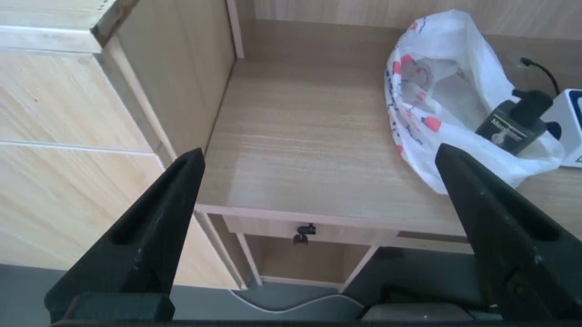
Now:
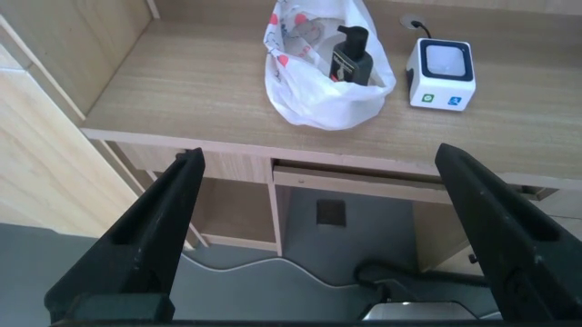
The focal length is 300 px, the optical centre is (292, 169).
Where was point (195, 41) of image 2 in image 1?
[292, 86]
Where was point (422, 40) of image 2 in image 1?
[570, 91]
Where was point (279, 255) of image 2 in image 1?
[339, 292]
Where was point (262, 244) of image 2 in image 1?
[325, 284]
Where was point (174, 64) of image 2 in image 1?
[278, 117]
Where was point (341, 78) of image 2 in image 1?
[498, 143]
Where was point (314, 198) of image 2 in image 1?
hidden
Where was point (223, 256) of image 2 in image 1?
[278, 296]
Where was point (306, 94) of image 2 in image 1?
hidden
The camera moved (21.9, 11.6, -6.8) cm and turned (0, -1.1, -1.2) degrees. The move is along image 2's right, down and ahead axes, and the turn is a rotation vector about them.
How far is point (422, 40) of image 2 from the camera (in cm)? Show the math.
In image 1: (570, 91)
Lens distortion: small
Without the rotation = (570, 91) rotated by (0, 1.1, 1.2) degrees = (583, 96)
Disparity in x = 583 − 422 = 161 px
Pixels from centre = 583 − 292 = 291 px
Depth = (focal length × move right − pixels from centre × move ahead) ÷ disparity = (300 × 21.9 − 291 × (-6.8)) ÷ 161 = (6570 − (-1978.8)) ÷ 161 = 8548.8 ÷ 161 = 53.1 cm
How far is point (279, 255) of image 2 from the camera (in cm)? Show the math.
In image 1: (339, 292)
Lens distortion: small
Without the rotation = (339, 292) rotated by (0, 1.1, 1.2) degrees = (342, 293)
Disparity in x = 342 − 279 = 63 px
Pixels from centre = 342 − 292 = 50 px
Depth = (focal length × move right − pixels from centre × move ahead) ÷ disparity = (300 × 21.9 − 50 × (-6.8)) ÷ 63 = (6570 − (-340)) ÷ 63 = 6910 ÷ 63 = 109.7 cm
